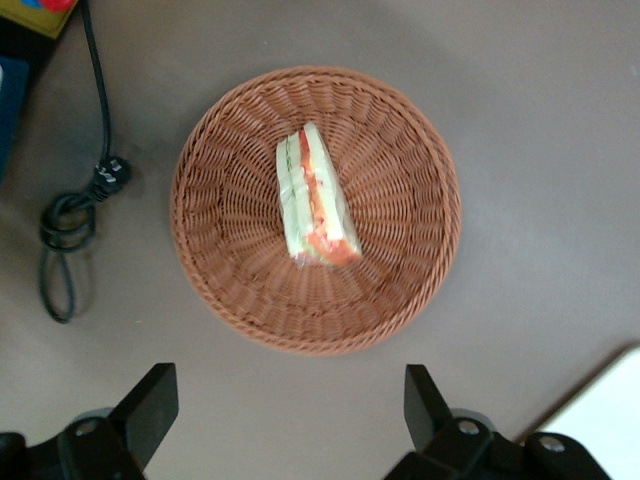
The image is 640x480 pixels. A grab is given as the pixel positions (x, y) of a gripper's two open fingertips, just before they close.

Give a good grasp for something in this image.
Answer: [[72, 183], [81, 257]]

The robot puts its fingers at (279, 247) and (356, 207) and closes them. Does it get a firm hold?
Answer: Yes

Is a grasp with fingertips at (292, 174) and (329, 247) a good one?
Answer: No

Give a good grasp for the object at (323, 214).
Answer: [[274, 225], [350, 197]]

